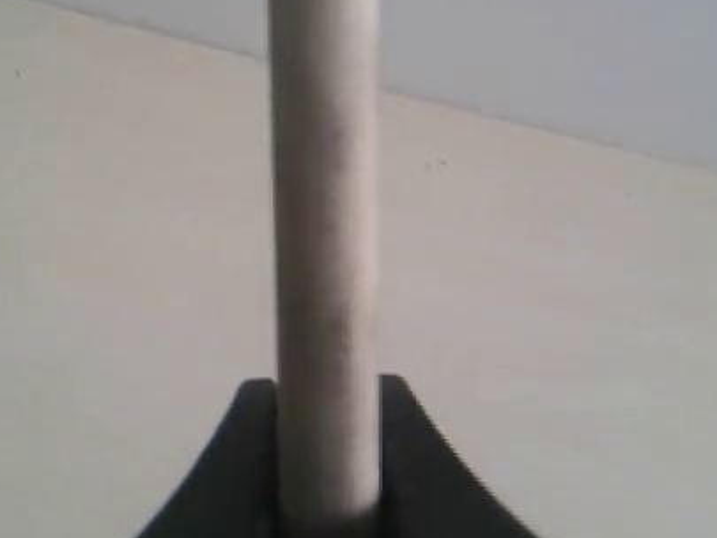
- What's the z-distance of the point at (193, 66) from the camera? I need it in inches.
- It's 18.5 inches away.
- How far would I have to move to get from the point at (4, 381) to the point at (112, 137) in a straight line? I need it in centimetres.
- Approximately 15.0 centimetres.
